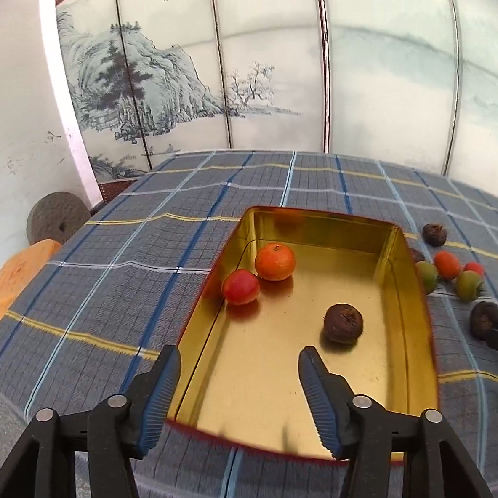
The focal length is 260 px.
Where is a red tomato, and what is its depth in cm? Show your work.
Pixel: (240, 287)
Edge pixels: (221, 293), (258, 281)
Size in pixels = sqrt((258 - 221)**2 + (293 - 281)**2) = 39 px
True size ~ 3.5 cm
Distance = focal length * true size / size in pixels = 260 * 3.5 / 39 = 23.3 cm
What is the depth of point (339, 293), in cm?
24.5
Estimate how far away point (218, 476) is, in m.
0.14
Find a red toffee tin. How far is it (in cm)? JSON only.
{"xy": [326, 247], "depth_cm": 29.3}
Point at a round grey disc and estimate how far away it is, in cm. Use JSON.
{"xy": [57, 217], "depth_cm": 124.8}
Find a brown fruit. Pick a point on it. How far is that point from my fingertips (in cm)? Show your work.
Where the fingertips would meet: at (237, 350), depth ~ 13.1 cm
Brown fruit: at (343, 323), depth ~ 19.6 cm
Ahead = object depth - fingertip depth = 19.6 - 13.1 = 6.5 cm
Right of the fingertips ~ 8.6 cm
Down from the fingertips ~ -0.2 cm
Straight-line distance = sqrt(ahead**2 + right**2 + down**2) = sqrt(6.5**2 + 8.6**2 + (-0.2)**2) = 10.8 cm
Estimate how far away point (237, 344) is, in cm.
21.6
